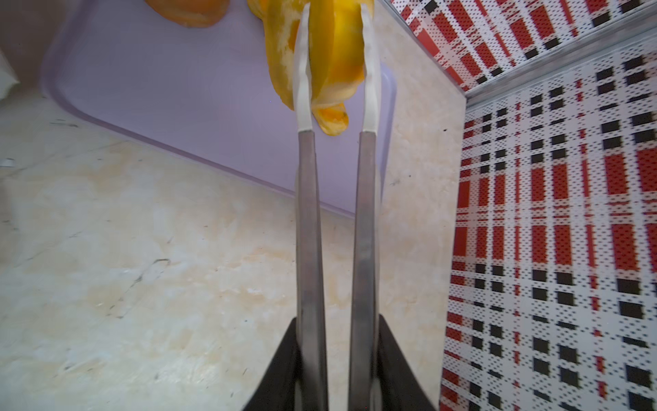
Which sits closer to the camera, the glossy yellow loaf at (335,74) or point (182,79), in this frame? the glossy yellow loaf at (335,74)
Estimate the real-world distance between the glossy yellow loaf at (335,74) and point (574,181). 54.2cm
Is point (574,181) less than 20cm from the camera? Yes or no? no
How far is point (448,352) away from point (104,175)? 64.2cm
